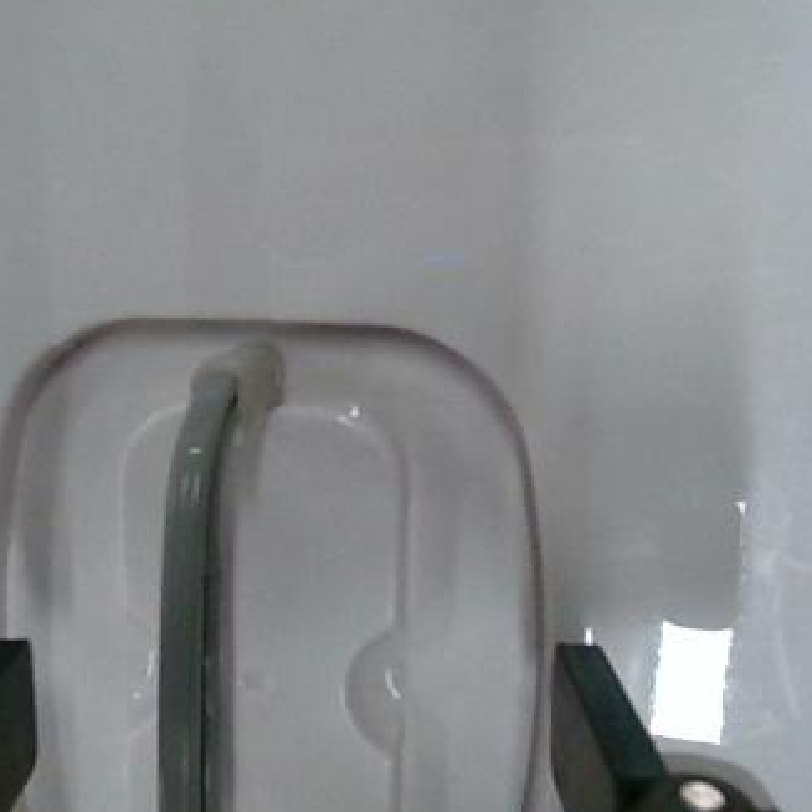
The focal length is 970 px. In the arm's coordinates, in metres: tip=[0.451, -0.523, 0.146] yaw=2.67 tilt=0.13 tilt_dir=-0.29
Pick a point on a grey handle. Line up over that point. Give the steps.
Grey handle: at (197, 577)
Where the gripper would land: (292, 702)
Error right in the picture ≈ -0.014 m
Error up in the picture ≈ 0.024 m
Picture right, in the arm's axes = (cos(yaw), sin(yaw)) = (cos(2.67), sin(2.67)) = (-0.891, 0.454)
Picture up, in the arm's axes = (-sin(yaw), cos(yaw)) = (-0.454, -0.891)
Move = error right · picture right + error up · picture up = -0.014 · (-0.891, 0.454) + 0.024 · (-0.454, -0.891) = (0.002, -0.028) m
New position = tip + move = (0.451, -0.523) + (0.002, -0.028) = (0.453, -0.551) m
Length of the move = √(0.002² + (-0.028)²) = 0.028 m
Already lined up (within 0.02 m)? 0.028 ≥ 0.02, so no
